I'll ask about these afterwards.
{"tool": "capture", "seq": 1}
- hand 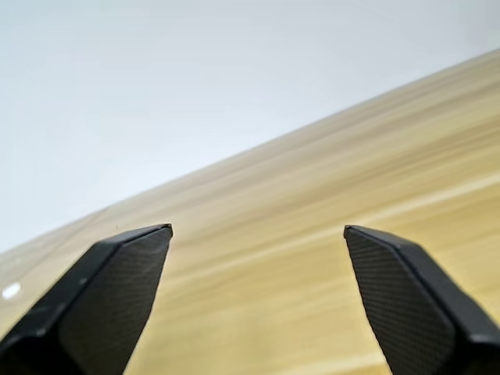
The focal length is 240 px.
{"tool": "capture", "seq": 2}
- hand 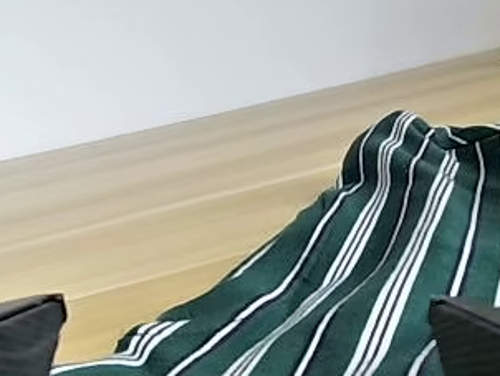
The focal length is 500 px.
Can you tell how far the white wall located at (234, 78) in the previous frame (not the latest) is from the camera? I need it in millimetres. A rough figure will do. 547 mm
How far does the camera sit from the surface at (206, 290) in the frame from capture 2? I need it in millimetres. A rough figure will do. 260 mm
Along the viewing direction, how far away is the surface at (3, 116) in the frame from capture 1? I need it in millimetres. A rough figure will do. 568 mm
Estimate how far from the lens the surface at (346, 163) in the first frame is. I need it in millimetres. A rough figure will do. 363 mm
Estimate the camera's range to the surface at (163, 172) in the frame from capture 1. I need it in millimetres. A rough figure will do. 644 mm
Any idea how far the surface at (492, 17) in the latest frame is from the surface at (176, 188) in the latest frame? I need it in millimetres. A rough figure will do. 565 mm
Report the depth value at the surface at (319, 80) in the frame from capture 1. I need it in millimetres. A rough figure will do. 554 mm
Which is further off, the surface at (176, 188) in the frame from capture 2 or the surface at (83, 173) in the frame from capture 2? the surface at (83, 173) in the frame from capture 2
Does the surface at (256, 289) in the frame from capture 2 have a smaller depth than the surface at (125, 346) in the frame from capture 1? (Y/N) N
